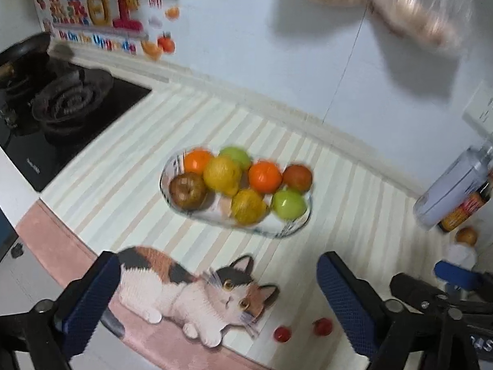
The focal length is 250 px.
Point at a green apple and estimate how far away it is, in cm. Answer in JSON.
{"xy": [289, 205], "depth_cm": 39.7}
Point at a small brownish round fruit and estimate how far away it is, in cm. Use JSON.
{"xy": [187, 188], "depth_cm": 39.1}
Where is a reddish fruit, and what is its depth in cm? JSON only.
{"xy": [282, 333], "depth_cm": 31.1}
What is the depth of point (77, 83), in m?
0.612
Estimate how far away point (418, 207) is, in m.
0.443
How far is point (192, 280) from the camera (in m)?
0.371
